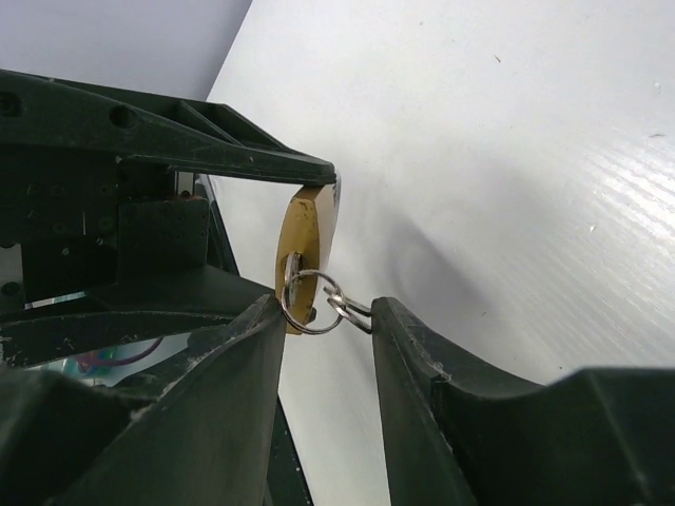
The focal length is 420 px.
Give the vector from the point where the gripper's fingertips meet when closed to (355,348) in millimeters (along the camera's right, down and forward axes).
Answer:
(15, 49, 143)

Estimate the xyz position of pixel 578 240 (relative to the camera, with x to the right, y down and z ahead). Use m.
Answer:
(0.114, -0.006, 0.195)

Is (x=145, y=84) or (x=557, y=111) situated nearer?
(x=557, y=111)

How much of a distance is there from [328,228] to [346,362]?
16.1 centimetres

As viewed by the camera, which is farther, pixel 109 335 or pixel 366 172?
pixel 366 172

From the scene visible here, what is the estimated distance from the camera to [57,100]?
13.0 centimetres

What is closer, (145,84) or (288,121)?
(288,121)

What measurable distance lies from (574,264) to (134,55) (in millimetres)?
706

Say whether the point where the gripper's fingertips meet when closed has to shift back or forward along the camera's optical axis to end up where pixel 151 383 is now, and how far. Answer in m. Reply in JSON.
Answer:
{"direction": "back", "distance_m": 0.083}

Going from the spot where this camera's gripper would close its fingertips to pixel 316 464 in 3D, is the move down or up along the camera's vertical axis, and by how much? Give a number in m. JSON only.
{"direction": "down", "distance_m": 0.138}

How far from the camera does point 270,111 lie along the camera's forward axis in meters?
0.478

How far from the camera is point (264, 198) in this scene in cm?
44.5

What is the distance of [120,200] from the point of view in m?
0.177

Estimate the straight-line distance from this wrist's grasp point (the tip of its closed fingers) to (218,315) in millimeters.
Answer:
52

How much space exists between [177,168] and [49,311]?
0.241ft

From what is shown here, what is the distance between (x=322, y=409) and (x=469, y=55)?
0.884 feet

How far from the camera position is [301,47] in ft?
1.486

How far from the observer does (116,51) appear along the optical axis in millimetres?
632

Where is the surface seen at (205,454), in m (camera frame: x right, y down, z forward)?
(-0.020, 0.031, 0.062)

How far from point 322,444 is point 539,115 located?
26.1 centimetres

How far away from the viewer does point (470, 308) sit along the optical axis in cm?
23.0

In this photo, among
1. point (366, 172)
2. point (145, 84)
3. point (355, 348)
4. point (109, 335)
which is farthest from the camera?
point (145, 84)

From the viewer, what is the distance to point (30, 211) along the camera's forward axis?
0.146 metres

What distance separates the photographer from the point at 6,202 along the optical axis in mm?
140

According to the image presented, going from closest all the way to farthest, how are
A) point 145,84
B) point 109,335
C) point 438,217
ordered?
point 109,335
point 438,217
point 145,84

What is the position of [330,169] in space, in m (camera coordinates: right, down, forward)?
(-0.003, -0.033, 0.163)

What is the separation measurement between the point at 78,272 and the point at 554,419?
0.636 ft
